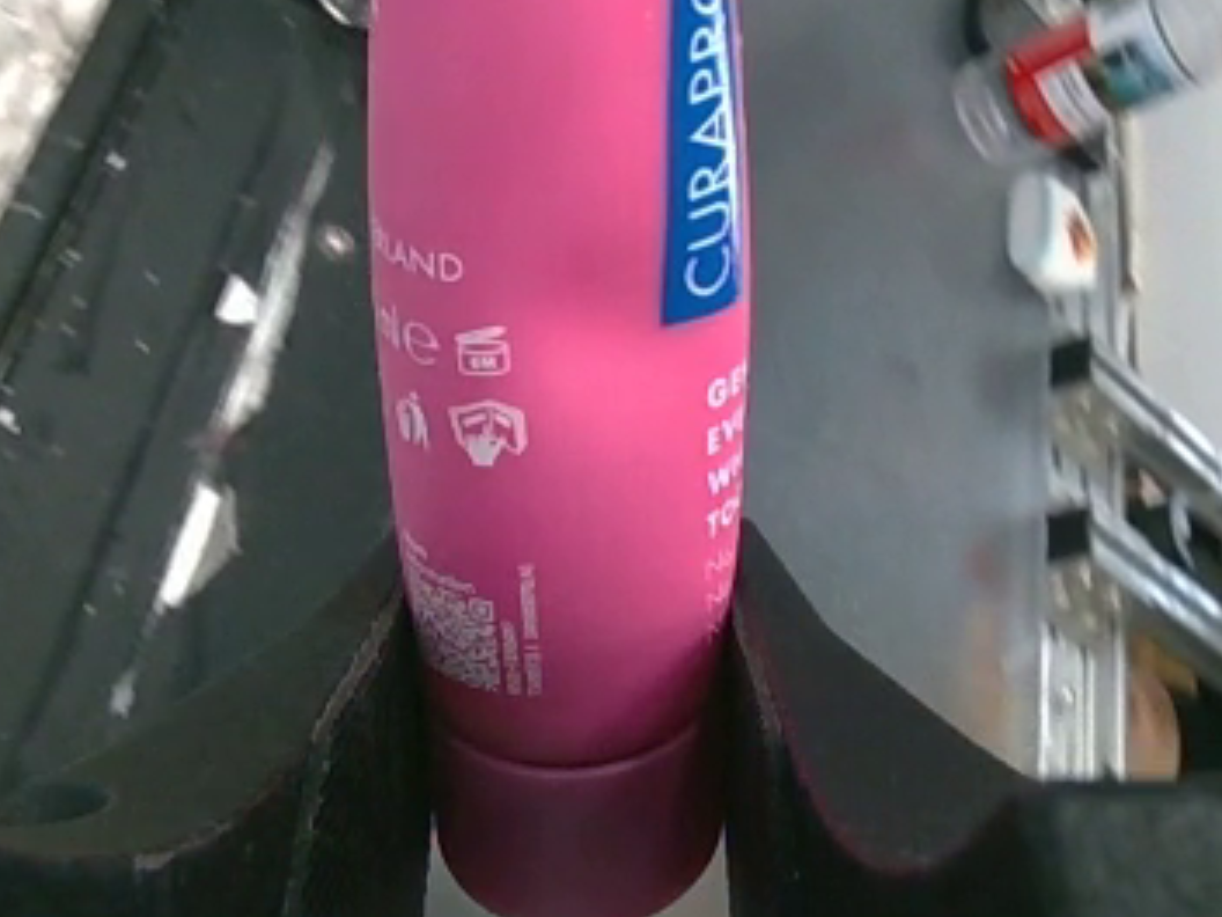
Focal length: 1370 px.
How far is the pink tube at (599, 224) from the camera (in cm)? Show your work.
Actual span: about 2.6 cm
Opposite edges: (371, 231), (743, 220)
Span in pixels = sqrt((743 - 371)^2 + (231 - 220)^2) = 372 px
Distance from the camera = focal length * actual span / span in pixels = 1370 * 2.6 / 372 = 9.6 cm
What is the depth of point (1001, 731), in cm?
65.1
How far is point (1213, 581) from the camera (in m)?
0.84
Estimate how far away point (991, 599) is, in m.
0.67
